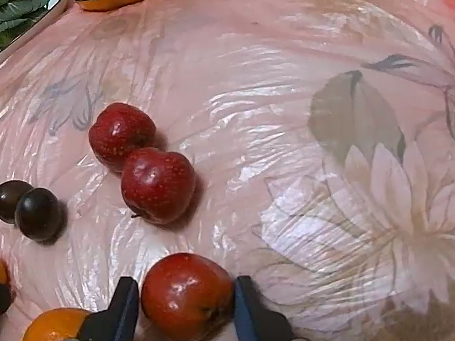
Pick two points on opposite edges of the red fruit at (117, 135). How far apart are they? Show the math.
True size ≈ 3.1 cm
Opposite edges: (95, 155), (143, 112)
Size in pixels = √((143 - 95)² + (155 - 112)²) = 64 px
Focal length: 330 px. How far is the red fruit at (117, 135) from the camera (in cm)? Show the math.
Distance = focal length · true size / size in pixels = 330 · 3.1 / 64 = 16.0 cm
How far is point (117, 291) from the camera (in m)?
0.10
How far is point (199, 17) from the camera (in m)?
0.21
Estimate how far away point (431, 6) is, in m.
0.15
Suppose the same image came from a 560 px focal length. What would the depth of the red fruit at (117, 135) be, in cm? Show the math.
Distance = focal length · true size / size in pixels = 560 · 3.1 / 64 = 27.1 cm
